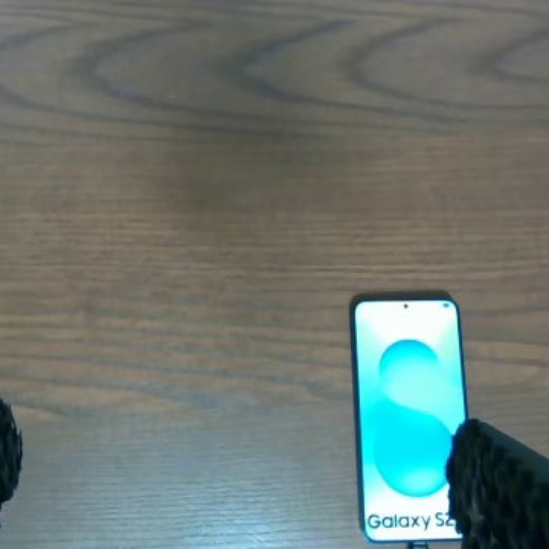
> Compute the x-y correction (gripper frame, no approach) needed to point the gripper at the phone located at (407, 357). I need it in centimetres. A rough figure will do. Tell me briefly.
It's 12 centimeters right and 13 centimeters down.
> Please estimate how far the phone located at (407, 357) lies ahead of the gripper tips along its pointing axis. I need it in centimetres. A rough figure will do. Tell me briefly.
21 centimeters more.
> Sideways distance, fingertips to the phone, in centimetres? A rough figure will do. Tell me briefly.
Probably 12 centimeters right.
